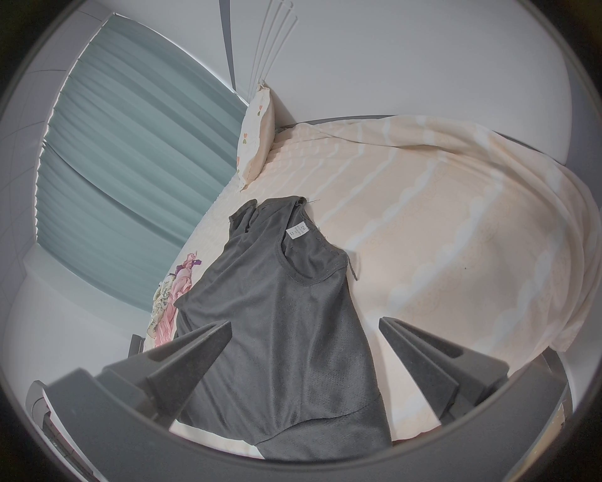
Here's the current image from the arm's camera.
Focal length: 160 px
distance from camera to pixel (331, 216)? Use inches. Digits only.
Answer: 9.3
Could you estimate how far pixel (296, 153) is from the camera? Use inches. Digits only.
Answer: 18.9
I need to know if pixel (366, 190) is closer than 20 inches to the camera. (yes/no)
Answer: yes
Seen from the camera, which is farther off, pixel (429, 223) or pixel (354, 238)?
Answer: pixel (354, 238)
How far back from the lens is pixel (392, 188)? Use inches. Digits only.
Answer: 7.4
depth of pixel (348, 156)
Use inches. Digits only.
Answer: 11.5
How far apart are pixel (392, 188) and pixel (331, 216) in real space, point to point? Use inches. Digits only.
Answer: 3.7
